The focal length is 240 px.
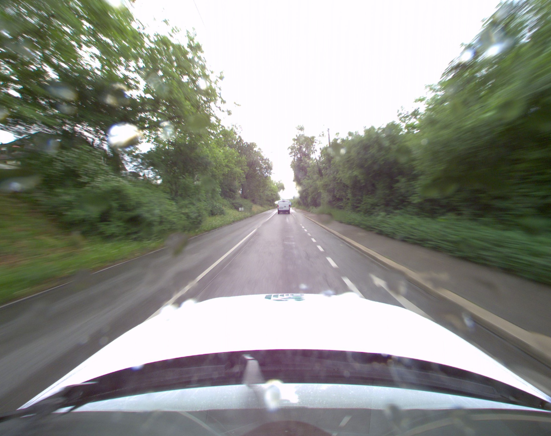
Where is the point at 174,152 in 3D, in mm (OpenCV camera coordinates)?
(-7342, -4726, 17501)

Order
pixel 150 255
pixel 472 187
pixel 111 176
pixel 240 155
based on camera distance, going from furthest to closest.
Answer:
pixel 240 155, pixel 111 176, pixel 150 255, pixel 472 187

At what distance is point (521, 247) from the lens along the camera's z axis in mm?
4201

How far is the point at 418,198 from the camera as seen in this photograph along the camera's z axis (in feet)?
29.5

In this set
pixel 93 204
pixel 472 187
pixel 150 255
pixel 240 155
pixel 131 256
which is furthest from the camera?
pixel 240 155

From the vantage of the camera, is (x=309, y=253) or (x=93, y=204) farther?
(x=93, y=204)

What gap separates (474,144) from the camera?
5650 mm

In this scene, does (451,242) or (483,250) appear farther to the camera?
(451,242)

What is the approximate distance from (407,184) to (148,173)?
14255 millimetres

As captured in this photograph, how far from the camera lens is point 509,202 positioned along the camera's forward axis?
5.53m

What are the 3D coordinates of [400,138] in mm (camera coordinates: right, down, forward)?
(5387, -3384, 10049)

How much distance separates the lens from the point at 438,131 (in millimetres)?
6074

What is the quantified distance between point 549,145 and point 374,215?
25.2 feet

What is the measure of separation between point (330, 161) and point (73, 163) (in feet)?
54.7

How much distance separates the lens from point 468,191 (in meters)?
6.69

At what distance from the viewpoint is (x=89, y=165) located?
10195 mm

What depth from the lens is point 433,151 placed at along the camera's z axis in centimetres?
634

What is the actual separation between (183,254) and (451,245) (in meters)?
8.01

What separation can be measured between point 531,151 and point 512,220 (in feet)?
5.19

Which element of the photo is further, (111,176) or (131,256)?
(111,176)

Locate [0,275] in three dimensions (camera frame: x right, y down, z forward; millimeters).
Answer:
(-5830, 1173, 5362)

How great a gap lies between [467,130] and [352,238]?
17.0 ft

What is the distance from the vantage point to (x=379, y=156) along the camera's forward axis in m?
10.2
